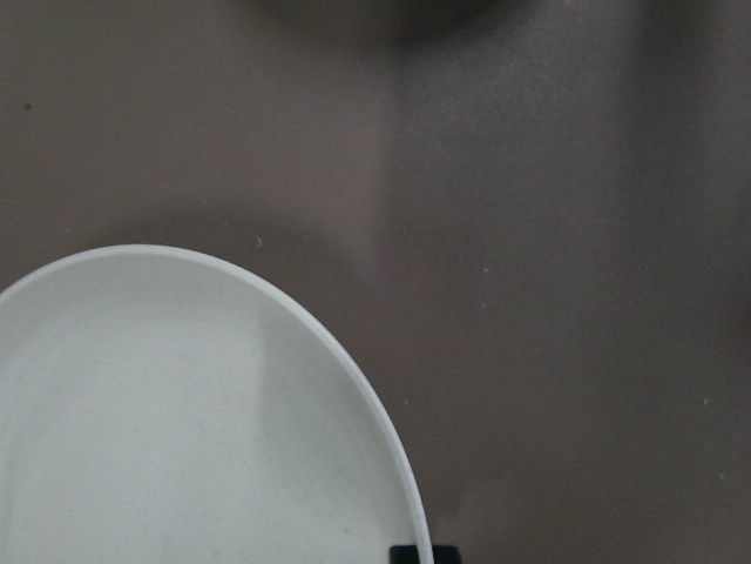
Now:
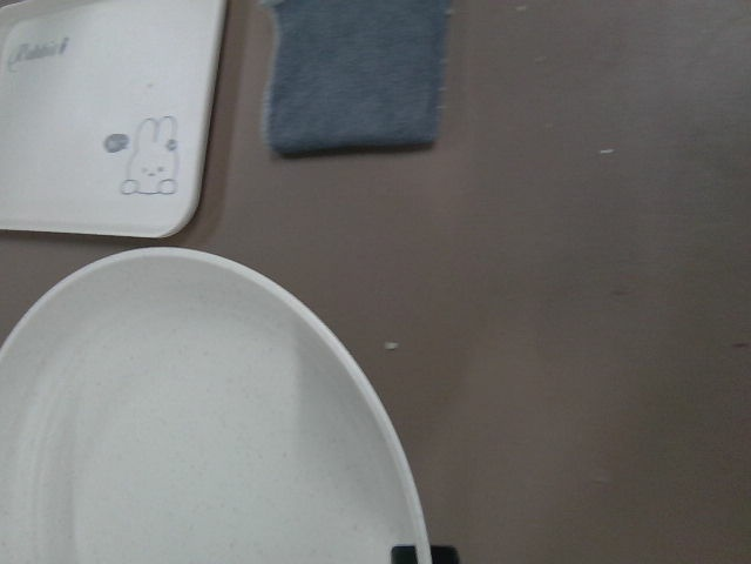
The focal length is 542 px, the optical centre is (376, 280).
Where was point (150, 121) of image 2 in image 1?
out of view
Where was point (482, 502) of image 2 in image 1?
out of view
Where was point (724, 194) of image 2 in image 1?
out of view
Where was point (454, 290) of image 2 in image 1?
out of view
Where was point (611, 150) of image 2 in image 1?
out of view
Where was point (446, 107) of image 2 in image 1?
out of view
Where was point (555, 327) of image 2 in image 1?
out of view
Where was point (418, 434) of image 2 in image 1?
out of view
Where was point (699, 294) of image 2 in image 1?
[6, 53]
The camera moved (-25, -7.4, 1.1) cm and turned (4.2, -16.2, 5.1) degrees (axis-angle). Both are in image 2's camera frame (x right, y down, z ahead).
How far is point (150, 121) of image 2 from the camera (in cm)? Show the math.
Same point in image 1: out of view, so can't triangulate
Depth ≈ 43.8 cm
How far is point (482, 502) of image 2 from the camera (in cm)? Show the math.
Same point in image 1: out of view, so can't triangulate
Depth ≈ 29.0 cm
